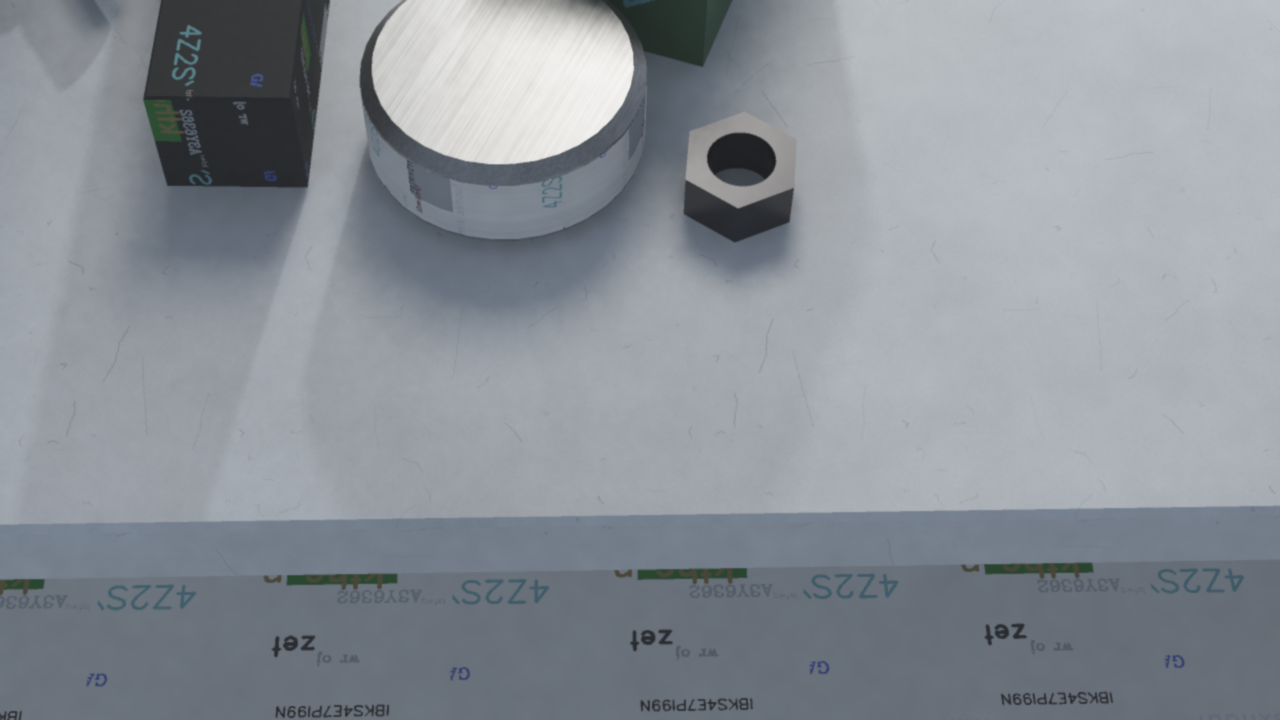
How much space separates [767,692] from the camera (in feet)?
4.81

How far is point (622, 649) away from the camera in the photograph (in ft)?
4.87

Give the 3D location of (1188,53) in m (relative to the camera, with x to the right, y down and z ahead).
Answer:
(0.176, -0.098, 0.652)

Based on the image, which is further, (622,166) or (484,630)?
(484,630)

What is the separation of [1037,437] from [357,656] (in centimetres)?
98.0

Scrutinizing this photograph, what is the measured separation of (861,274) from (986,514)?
0.09 meters

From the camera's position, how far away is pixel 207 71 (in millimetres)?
586

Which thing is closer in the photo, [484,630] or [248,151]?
[248,151]

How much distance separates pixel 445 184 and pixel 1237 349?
0.23 m

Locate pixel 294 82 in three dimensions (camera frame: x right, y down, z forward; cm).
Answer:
(-10.0, -8.0, 58.5)

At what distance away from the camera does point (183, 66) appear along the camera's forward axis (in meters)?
0.59

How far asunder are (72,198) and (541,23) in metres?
0.15

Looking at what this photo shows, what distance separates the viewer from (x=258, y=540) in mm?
556

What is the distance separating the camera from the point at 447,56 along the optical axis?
23.56 inches

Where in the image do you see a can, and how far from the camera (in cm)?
(504, 112), 58.7 cm

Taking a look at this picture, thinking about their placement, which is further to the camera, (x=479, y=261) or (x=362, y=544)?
(x=479, y=261)

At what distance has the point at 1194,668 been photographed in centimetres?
148.4

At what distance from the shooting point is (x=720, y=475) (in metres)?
0.56
